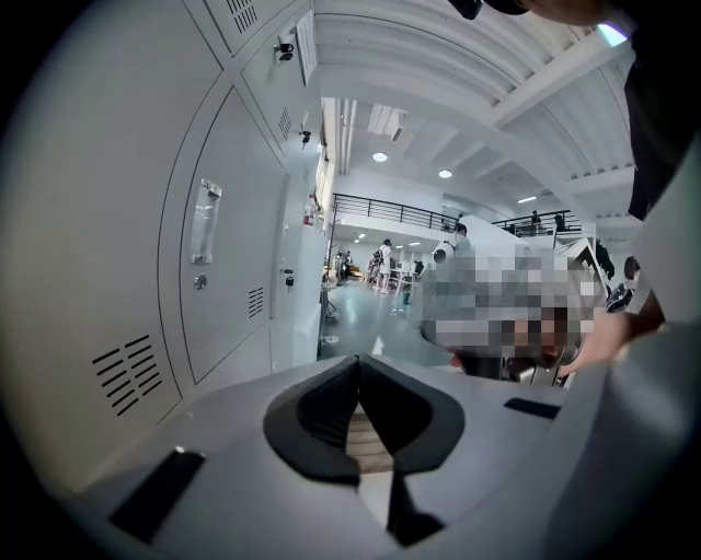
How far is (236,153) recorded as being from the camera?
0.607ft

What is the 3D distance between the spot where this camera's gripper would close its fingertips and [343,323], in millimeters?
2145

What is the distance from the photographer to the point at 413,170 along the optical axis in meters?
5.106

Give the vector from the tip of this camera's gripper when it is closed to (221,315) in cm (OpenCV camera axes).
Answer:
(-21.7, 0.8, 11.1)

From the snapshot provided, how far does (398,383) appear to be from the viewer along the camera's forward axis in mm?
70

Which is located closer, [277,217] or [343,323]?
[277,217]

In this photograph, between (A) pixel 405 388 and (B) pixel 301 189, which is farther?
(B) pixel 301 189

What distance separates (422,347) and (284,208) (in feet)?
6.119

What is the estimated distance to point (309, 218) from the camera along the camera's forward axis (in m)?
0.915

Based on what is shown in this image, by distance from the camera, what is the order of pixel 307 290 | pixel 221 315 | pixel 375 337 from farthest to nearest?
pixel 375 337
pixel 307 290
pixel 221 315

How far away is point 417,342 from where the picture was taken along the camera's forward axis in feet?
5.851

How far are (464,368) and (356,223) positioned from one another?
620.9cm

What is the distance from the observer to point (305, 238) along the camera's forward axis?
73.6 cm

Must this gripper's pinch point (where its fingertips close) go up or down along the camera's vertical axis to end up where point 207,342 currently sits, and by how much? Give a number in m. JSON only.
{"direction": "down", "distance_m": 0.042}

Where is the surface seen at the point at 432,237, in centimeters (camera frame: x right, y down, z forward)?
(314.9, -156.8, 606.3)

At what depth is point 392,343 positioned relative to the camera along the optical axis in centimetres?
172.7

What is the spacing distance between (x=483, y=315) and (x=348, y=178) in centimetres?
657.2

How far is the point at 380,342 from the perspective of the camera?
1725mm

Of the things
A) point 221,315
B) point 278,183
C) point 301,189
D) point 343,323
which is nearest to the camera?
point 221,315

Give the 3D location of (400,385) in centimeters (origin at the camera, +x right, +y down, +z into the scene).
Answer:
(2.3, 5.2, 6.9)

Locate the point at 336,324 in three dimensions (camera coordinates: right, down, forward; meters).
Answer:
(-0.203, 0.615, 2.104)

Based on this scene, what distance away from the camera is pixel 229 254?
23.0 cm

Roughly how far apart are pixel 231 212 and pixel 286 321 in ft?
1.559

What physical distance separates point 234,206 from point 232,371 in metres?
0.296

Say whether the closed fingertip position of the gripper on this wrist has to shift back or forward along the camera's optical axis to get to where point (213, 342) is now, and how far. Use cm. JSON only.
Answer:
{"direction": "forward", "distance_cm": 8.8}

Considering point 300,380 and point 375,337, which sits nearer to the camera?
point 300,380

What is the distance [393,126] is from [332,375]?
17.083 ft
